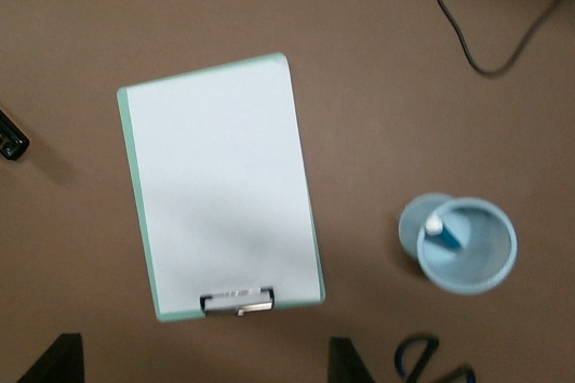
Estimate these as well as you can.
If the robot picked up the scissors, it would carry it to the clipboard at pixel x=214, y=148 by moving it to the left in the frame.
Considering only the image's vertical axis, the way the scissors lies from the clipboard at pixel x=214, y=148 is down.
